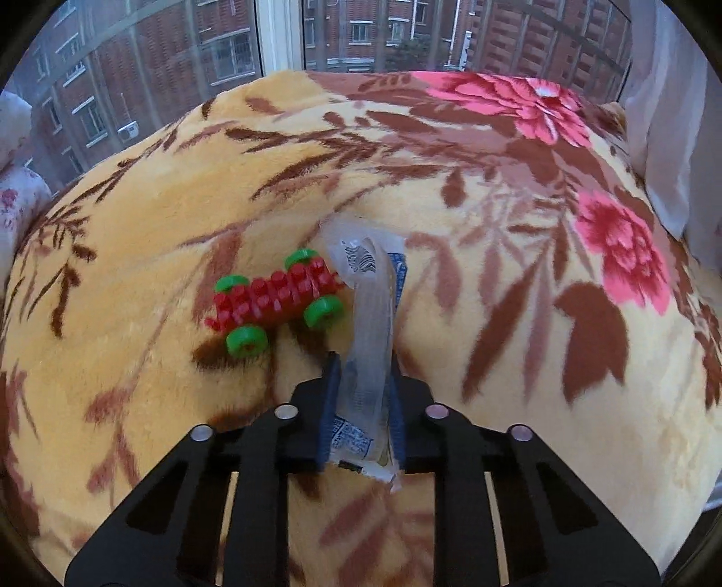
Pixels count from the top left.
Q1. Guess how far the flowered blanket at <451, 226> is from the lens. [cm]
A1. 17.9 centimeters.

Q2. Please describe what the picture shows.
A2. A black two-jawed gripper is positioned at a translucent plastic packet beside a small wheeled toy on a floral blanket, with brick buildings visible through a window behind.

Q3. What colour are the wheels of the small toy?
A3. Green.

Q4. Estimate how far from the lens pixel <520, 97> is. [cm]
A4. 32.5 centimeters.

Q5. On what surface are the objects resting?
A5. A soft, floral-patterned blanket.

